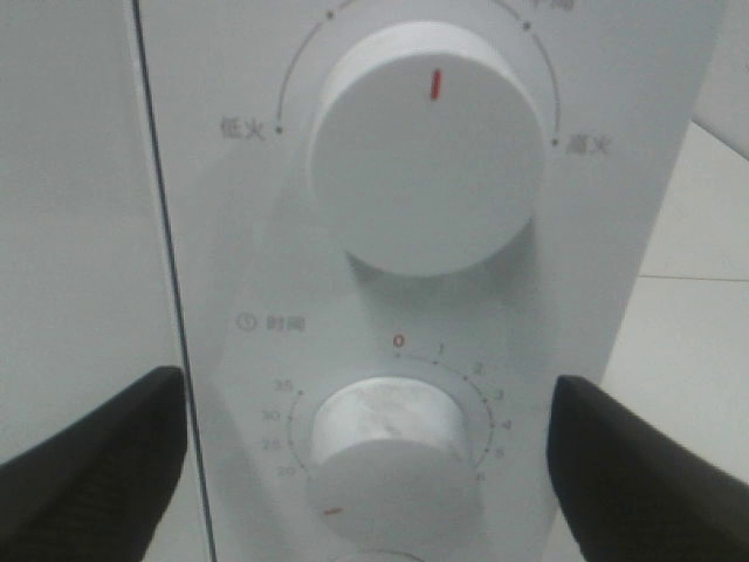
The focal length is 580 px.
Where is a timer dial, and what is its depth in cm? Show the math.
Position in the image: (392, 450)
Edge pixels: (309, 465), (475, 465)
Size in pixels = 475 - 309 = 166 px
True size ≈ 3.6 cm
Distance = focal length * true size / size in pixels = 580 * 3.6 / 166 = 12.6 cm
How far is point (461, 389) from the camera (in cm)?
13.3
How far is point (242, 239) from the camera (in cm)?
11.4
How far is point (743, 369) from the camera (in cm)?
34.1
